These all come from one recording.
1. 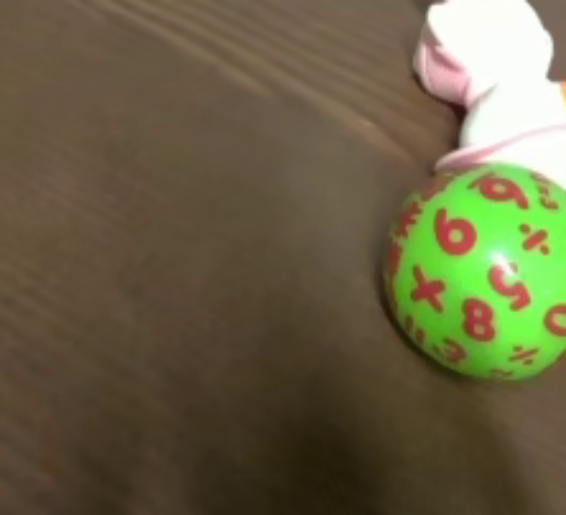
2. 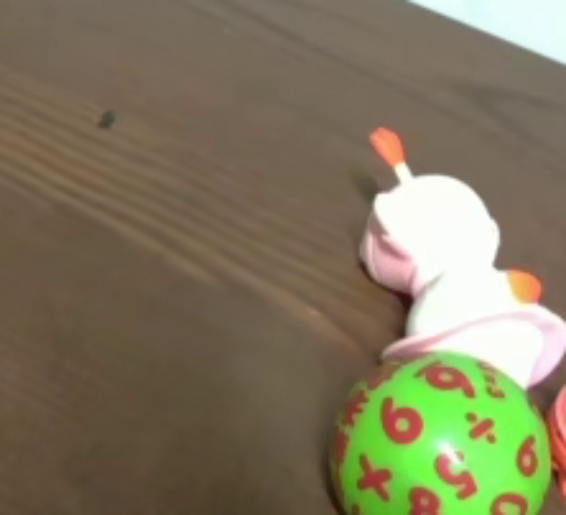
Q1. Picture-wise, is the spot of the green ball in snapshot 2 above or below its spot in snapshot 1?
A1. below

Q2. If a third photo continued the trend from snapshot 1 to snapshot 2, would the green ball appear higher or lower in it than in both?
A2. lower

